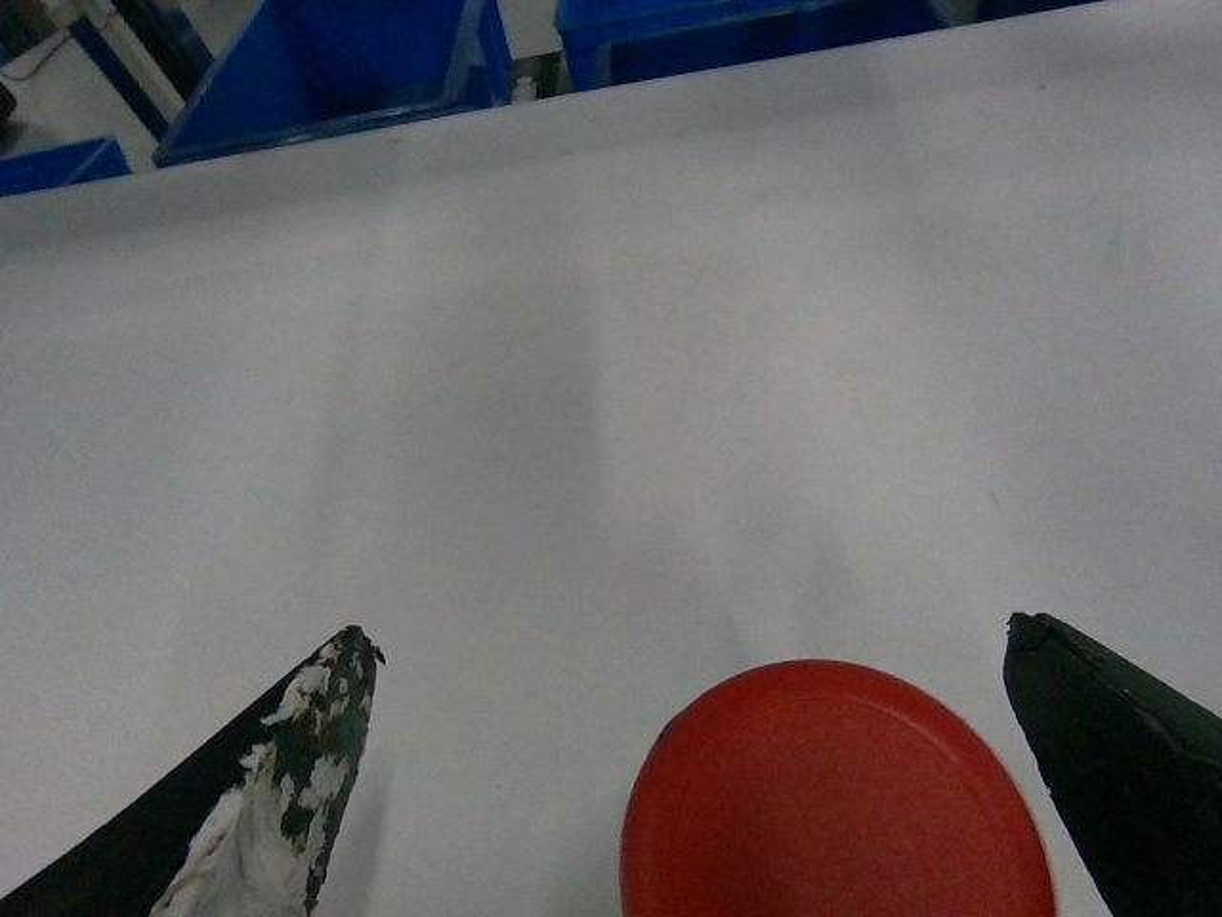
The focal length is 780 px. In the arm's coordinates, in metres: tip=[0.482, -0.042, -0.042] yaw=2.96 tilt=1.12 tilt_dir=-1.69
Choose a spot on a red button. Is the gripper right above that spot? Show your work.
Red button: pixel (837, 793)
Going straight down, the gripper lands at: (717, 739)
Error right in the picture ≈ 0.012 m
Error up in the picture ≈ -0.023 m
Picture right, in the arm's axes = (cos(yaw), sin(yaw)) = (cos(2.96), sin(2.96)) = (-0.984, 0.181)
Picture up, in the arm's axes = (-sin(yaw), cos(yaw)) = (-0.181, -0.984)
Move = error right × picture right + error up × picture up = 0.012 × (-0.984, 0.181) + (-0.023) × (-0.181, -0.984) = (-0.008, 0.025) m
Goal = tip + move = (0.482, -0.042) + (-0.008, 0.025) = (0.474, -0.017) m
Distance to move = √((-0.008)² + 0.025²) = 0.026 m
Lined up (within 0.02 m)? 0.026 ≥ 0.02, so no
